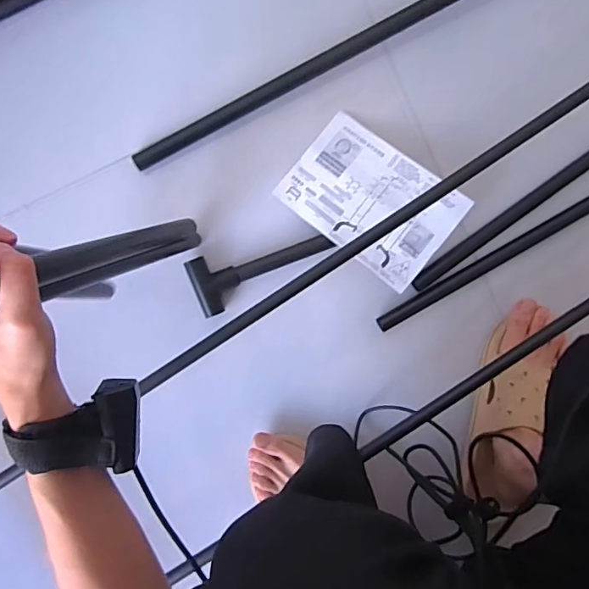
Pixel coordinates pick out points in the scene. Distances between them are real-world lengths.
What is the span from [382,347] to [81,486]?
408 millimetres

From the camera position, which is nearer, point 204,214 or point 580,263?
point 204,214

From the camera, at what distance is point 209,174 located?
0.63 m

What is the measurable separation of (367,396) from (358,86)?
401mm

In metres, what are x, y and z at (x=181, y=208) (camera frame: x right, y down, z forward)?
(-0.144, -0.108, 0.627)

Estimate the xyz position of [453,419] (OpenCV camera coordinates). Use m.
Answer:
(0.215, 0.169, 0.647)

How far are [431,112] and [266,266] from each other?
29.3 cm

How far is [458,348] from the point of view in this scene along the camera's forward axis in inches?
25.37

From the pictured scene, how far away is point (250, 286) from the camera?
623 millimetres

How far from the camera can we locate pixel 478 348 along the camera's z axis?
64.5 centimetres

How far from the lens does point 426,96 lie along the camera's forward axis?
2.106 feet

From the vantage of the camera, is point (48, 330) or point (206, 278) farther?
point (206, 278)

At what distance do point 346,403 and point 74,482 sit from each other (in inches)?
15.10

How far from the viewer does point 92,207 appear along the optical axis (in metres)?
0.63

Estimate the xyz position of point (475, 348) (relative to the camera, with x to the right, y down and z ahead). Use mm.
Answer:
(242, 73, 645)

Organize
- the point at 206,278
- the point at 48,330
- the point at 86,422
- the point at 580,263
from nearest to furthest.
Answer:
1. the point at 48,330
2. the point at 86,422
3. the point at 206,278
4. the point at 580,263

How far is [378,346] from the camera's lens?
0.64m

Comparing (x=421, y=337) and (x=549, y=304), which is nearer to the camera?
(x=421, y=337)

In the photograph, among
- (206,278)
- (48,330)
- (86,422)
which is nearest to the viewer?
(48,330)

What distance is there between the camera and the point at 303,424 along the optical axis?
0.66m

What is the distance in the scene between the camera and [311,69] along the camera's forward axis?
0.64 meters

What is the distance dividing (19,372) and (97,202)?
0.37 meters

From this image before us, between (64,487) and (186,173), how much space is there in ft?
1.35
